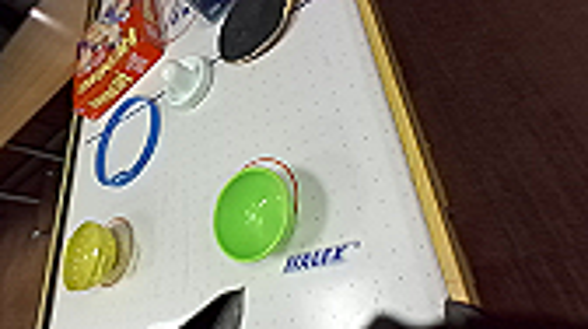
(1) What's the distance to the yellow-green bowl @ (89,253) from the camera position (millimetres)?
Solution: 551 millimetres
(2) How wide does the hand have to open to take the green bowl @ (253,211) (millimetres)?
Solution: 108 millimetres
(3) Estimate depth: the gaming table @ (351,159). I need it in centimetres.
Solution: 36.5 centimetres
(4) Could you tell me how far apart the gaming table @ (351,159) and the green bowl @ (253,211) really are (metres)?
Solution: 0.144 metres
